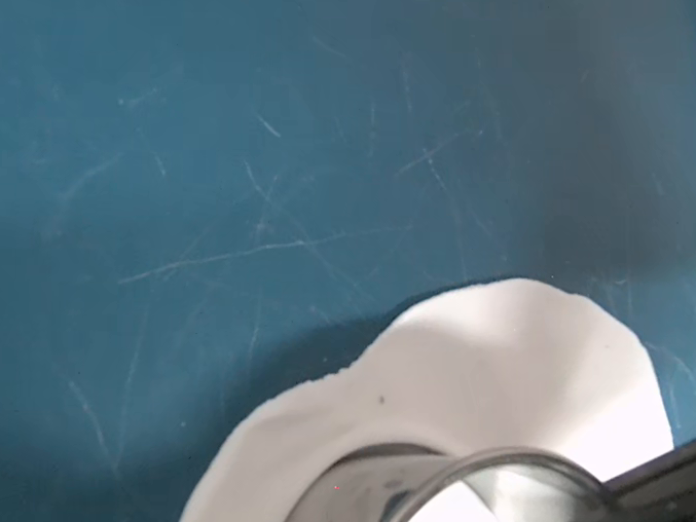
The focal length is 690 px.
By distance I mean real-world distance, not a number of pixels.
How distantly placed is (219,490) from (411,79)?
8.8 centimetres

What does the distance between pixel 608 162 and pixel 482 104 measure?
0.130 ft

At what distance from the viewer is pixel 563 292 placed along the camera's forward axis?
0.161 m

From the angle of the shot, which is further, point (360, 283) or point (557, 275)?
point (557, 275)

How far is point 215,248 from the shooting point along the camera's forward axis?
123 mm

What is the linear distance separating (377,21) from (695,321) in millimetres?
110

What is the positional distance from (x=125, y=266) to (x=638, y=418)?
121 millimetres

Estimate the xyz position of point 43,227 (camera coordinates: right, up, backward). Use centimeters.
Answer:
(-4.8, 0.5, -11.0)

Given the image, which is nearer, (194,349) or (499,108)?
(194,349)

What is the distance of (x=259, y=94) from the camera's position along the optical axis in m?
0.133

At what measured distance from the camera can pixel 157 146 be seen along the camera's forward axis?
0.121 m

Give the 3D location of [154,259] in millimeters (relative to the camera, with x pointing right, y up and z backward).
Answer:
(-33, 0, -118)

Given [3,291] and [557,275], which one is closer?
[3,291]

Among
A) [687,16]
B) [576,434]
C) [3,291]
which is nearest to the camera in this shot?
[3,291]

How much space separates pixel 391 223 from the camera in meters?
0.142

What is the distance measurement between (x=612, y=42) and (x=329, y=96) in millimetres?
88

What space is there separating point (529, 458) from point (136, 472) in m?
0.065

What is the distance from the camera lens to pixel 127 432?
0.362 feet

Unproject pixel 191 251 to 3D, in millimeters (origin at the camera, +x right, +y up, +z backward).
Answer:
(-27, 1, -121)

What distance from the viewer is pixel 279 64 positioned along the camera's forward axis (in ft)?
0.446

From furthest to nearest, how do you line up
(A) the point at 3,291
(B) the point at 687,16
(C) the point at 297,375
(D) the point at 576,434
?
(B) the point at 687,16 → (D) the point at 576,434 → (C) the point at 297,375 → (A) the point at 3,291

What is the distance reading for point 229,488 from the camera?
0.116 m

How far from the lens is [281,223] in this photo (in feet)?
0.426
